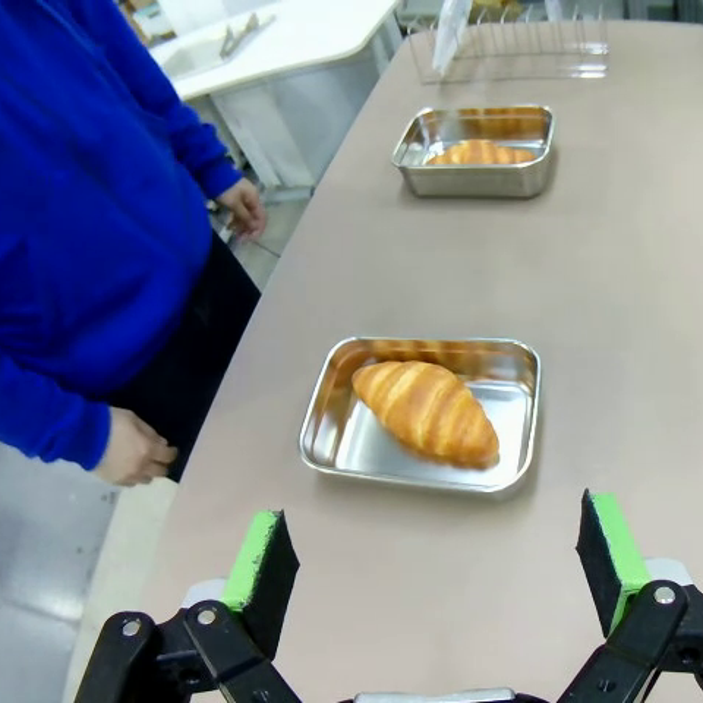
Tell me the width of the golden croissant seen at (418, 399) in the real world. Measure in centimetres. Answer: 6.8 cm
what's the real distance the container seen at (519, 125) to the golden croissant seen at (418, 399)
Measure in centimetres. Answer: 39.8 cm
Out of the container seen at (519, 125) and the golden croissant seen at (418, 399), which one is the farther away? Answer: the container
What does the golden croissant seen at (418, 399) measure lengthwise? Measure in centimetres. Answer: 12.2 cm
